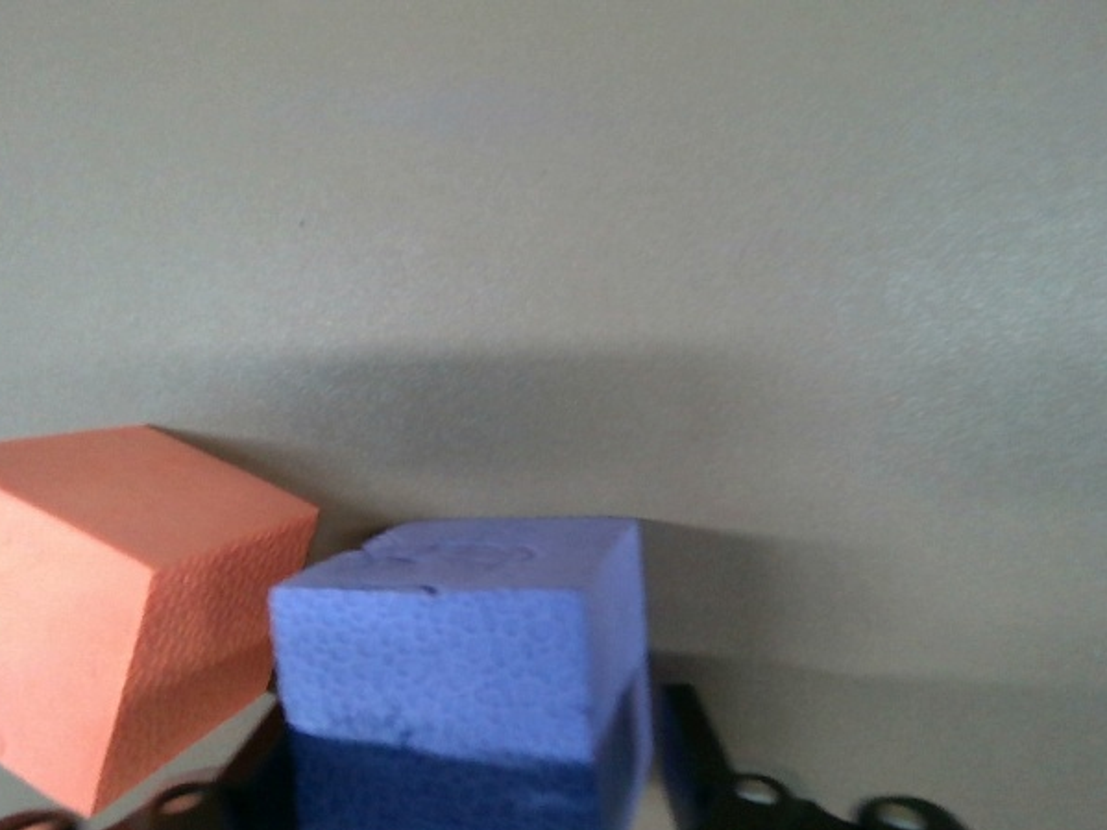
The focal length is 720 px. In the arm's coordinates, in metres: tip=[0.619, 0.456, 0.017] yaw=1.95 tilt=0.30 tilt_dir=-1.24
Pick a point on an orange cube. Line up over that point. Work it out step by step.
Orange cube: pixel (108, 592)
Spot straight below the gripper: (491, 706)
Gap right in the picture ≈ -0.063 m
Gap up in the picture ≈ 0.035 m
Picture right, in the arm's axes = (cos(yaw), sin(yaw)) = (cos(1.95), sin(1.95)) = (-0.370, 0.929)
Picture up, in the arm's axes = (-sin(yaw), cos(yaw)) = (-0.929, -0.370)
Move = gap right · picture right + gap up · picture up = -0.063 · (-0.370, 0.929) + 0.035 · (-0.929, -0.370) = (-0.009, -0.071) m
New position = tip + move = (0.619, 0.456) + (-0.009, -0.071) = (0.610, 0.385) m
Distance to move = √((-0.009)² + (-0.071)²) = 0.072 m
Lined up to begin with (within 0.02 m)? 0.072 ≥ 0.02, so no
